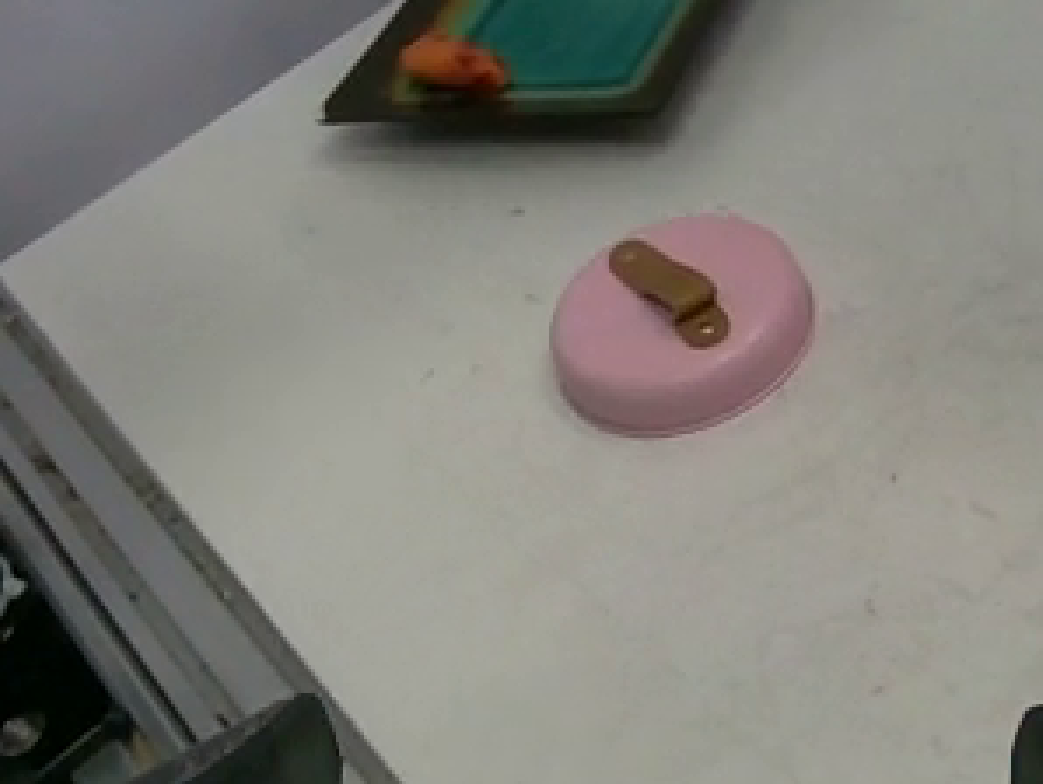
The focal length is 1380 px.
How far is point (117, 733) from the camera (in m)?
0.530
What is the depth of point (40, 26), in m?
0.761
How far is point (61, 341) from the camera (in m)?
0.699
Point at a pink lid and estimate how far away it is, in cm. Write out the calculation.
Pixel: (684, 323)
Edges: (565, 383), (797, 267)
Size in pixels = √((797 − 565)² + (383 − 267)²) = 259 px
Real size ≈ 10.3 cm
Depth = focal length × real size / size in pixels = 1380 × 10.3 / 259 = 54.9 cm
